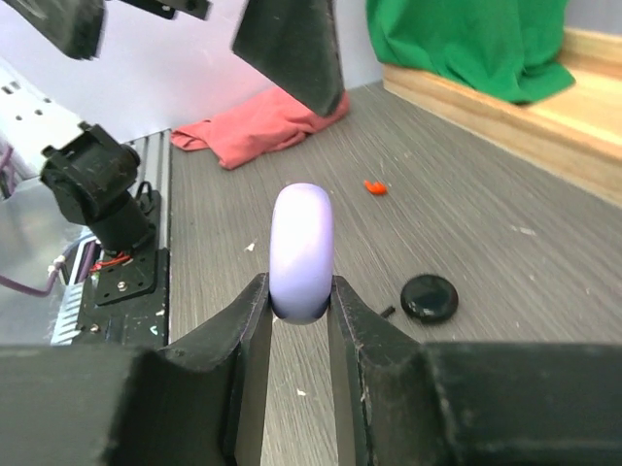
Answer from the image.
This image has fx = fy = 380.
The camera sees point column 464, row 152 at a depth of 490 millimetres.
Depth comparison of point column 147, row 310 and point column 318, row 448: the farther is point column 147, row 310.
Straight-line distance, point column 455, row 257 to point column 65, row 355: 383 millimetres.
The z-distance from the camera to point column 213, row 150 is 597 millimetres.
